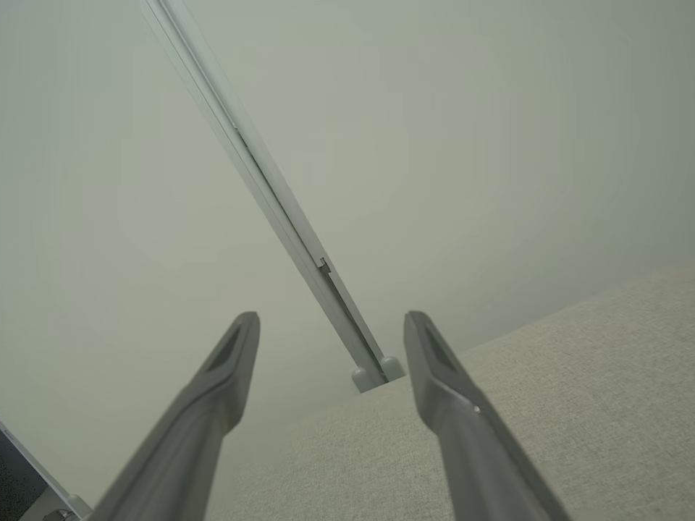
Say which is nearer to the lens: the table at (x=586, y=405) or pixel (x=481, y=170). The table at (x=586, y=405), I think.
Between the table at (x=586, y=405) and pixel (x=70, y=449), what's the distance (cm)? They're about 118.7 cm apart.
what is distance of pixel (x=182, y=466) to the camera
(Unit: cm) Around 5.9 cm.
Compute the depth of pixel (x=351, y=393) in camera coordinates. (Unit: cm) 79.5 cm.
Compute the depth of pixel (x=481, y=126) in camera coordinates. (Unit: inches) About 25.4 in.
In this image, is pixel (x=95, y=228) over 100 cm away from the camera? no
